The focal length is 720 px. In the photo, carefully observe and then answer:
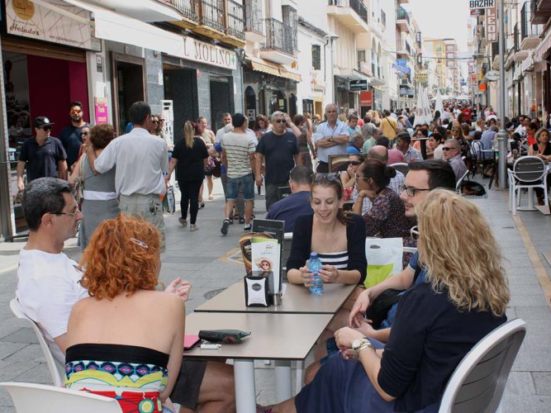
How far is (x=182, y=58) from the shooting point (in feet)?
60.4

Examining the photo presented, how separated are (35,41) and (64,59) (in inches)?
45.0

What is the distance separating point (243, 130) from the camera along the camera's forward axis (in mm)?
11587

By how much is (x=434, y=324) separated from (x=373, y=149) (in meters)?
5.28

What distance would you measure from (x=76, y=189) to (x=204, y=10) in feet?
39.4

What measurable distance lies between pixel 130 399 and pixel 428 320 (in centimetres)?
118

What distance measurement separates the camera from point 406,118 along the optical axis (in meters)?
26.8

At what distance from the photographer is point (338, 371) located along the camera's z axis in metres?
3.19

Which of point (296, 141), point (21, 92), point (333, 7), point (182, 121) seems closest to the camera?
point (296, 141)

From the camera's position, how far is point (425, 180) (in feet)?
14.5

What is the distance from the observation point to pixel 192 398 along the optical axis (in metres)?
3.48

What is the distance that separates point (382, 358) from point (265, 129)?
14.5 meters

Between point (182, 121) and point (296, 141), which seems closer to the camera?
point (296, 141)

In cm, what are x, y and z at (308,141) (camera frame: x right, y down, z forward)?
(63, -124, 1366)

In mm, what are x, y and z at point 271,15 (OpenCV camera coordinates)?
(-151, -7034, 26349)

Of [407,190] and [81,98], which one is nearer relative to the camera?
[407,190]

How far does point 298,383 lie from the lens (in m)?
4.53

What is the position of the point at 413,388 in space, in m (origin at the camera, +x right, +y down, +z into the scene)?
(0.54, 0.71, 2.78)

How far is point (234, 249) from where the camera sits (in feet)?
32.7

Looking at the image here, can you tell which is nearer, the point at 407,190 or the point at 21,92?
the point at 407,190

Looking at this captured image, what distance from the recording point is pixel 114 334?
2789 mm

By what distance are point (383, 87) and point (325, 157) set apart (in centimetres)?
5669

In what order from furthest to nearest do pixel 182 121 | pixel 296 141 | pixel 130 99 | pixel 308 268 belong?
pixel 182 121 > pixel 130 99 > pixel 296 141 > pixel 308 268
